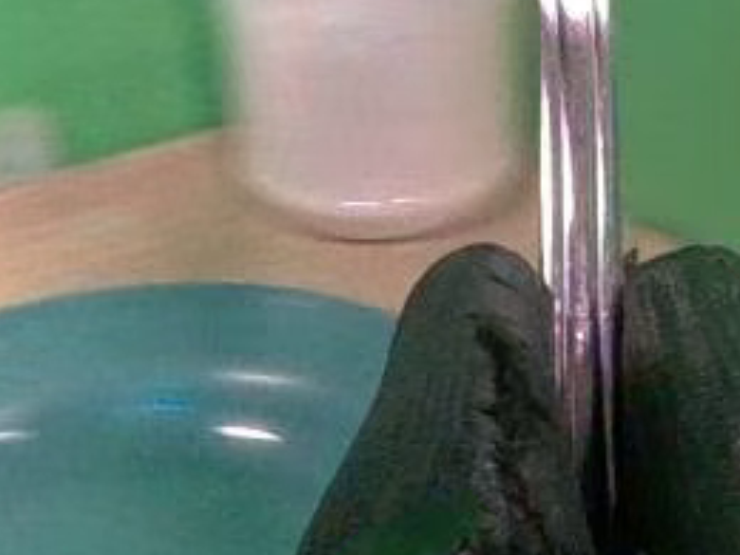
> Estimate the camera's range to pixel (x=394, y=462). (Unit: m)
0.068
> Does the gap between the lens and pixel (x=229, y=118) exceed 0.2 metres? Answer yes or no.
yes
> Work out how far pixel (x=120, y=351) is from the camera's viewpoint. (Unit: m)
0.328
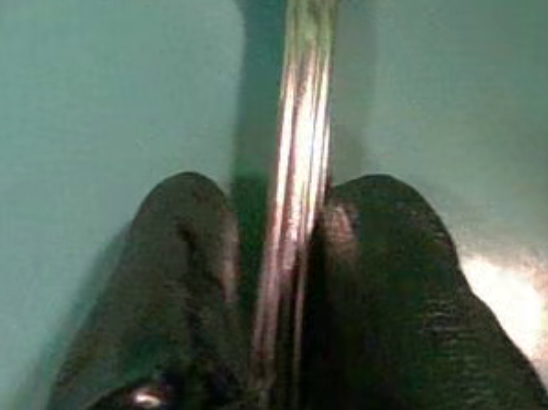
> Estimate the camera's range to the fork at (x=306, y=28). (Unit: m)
0.103
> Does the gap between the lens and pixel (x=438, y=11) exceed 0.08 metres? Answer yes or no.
yes
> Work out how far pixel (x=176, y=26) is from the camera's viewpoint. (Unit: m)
0.109
